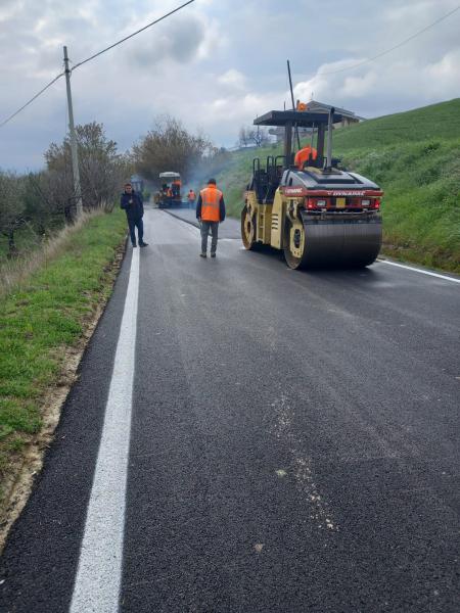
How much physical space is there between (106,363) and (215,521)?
8.09ft

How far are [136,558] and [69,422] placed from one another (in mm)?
1457

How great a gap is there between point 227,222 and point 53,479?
822 inches

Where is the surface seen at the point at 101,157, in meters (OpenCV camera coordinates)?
(-7.61, -8.83, 29.50)

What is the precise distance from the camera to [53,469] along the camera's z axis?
113 inches

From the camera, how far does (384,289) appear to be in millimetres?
7465

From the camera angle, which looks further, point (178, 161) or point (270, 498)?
point (178, 161)

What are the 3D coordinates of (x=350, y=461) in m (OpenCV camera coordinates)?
(0.70, 0.91, 2.91)

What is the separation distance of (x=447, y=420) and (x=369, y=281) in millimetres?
4943

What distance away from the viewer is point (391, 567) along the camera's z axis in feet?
6.95

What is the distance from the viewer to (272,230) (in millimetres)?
10383

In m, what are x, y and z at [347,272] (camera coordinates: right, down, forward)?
(2.12, -0.62, 9.00)

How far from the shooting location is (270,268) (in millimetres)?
9672

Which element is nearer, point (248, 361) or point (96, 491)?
point (96, 491)

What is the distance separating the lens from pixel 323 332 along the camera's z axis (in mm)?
5371

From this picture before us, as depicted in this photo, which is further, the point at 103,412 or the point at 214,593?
the point at 103,412

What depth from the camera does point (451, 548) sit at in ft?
7.29

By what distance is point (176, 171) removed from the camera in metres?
61.2

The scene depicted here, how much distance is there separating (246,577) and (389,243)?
11.1 meters

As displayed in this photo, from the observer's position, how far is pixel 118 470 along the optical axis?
286 cm

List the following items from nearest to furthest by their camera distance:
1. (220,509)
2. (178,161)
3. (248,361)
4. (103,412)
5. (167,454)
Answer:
(220,509) → (167,454) → (103,412) → (248,361) → (178,161)

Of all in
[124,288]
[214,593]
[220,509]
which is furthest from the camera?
[124,288]

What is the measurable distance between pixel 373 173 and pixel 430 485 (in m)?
16.8
